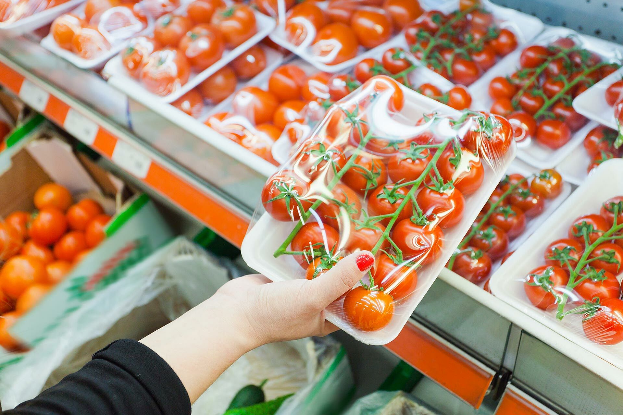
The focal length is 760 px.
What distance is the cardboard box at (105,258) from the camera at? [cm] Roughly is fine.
around 75cm
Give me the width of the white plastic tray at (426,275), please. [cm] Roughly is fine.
around 15cm
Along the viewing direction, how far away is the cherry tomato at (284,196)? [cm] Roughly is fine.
around 49cm
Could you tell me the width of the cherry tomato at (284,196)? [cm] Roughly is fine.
around 3cm
